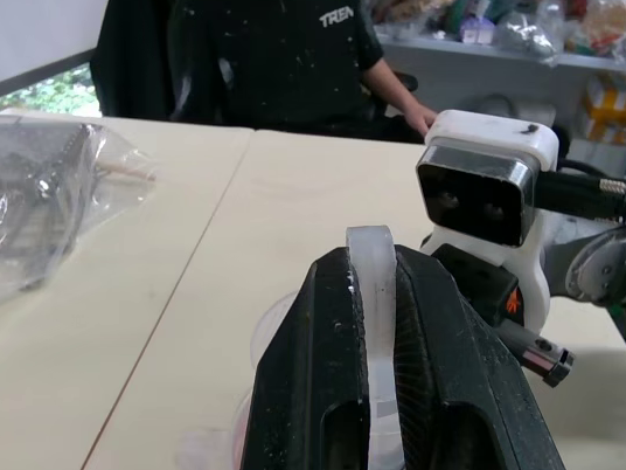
In this image, the surface at (187, 39) is behind the surface at (443, 136) by roughly 72.1 cm.
In the real scene, the surface at (193, 5) and the person at pixel (278, 28) are separated by 16.8 cm, point to point.
The camera sees the surface at (147, 363) at a depth of 32.3 cm.
Looking through the camera, the person at pixel (278, 28) is about 90.3 cm away.
Relative to the camera, the surface at (193, 5) is deeper than the surface at (102, 271) by 48.9 cm.
The surface at (147, 363) lies at a distance from the surface at (169, 47) of about 77.5 cm.
